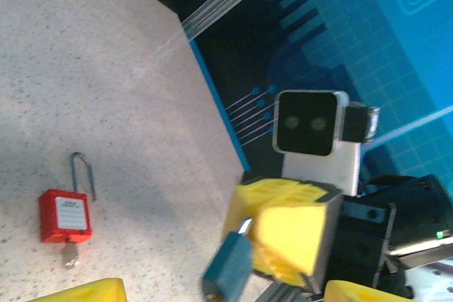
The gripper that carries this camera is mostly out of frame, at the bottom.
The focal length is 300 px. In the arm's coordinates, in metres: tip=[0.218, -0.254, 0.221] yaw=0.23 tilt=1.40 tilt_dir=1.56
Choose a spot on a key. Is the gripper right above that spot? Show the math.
Key: pixel (228, 269)
Where the gripper would land: below the picture
Gap right in the picture ≈ 0.008 m
Gap up in the picture ≈ 0.015 m
Picture right, in the arm's axes = (cos(yaw), sin(yaw)) = (cos(0.23), sin(0.23)) = (0.974, 0.228)
Picture up, in the arm's axes = (-sin(yaw), cos(yaw)) = (-0.228, 0.974)
Move = gap right * picture right + gap up * picture up = 0.008 * (0.974, 0.228) + 0.015 * (-0.228, 0.974) = (0.004, 0.016) m
Target = tip + move = (0.218, -0.254) + (0.004, 0.016) = (0.222, -0.238) m
Distance to move = sqrt(0.004^2 + 0.016^2) = 0.016 m
Lined up (within 0.02 m)? 0.016 < 0.02, so yes
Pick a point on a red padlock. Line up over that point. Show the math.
Red padlock: pixel (66, 217)
Where the gripper would land: below the picture
Gap right in the picture ≈ 0.012 m
Gap up in the picture ≈ 0.130 m
Picture right, in the arm's axes = (cos(yaw), sin(yaw)) = (cos(0.23), sin(0.23)) = (0.974, 0.228)
Picture up, in the arm's axes = (-sin(yaw), cos(yaw)) = (-0.228, 0.974)
Move = gap right * picture right + gap up * picture up = 0.012 * (0.974, 0.228) + 0.130 * (-0.228, 0.974) = (-0.018, 0.129) m
Target = tip + move = (0.218, -0.254) + (-0.018, 0.129) = (0.200, -0.125) m
Distance to move = sqrt((-0.018)^2 + 0.129^2) = 0.130 m
Lined up before the move (within 0.02 m)? 0.130 >= 0.02, so no
